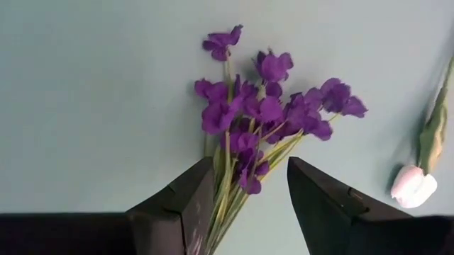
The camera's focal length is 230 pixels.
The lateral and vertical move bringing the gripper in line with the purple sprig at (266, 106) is 1.5 centimeters to the right and 1.4 centimeters up.
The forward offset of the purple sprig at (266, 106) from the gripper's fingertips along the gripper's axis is 5.8 centimeters.
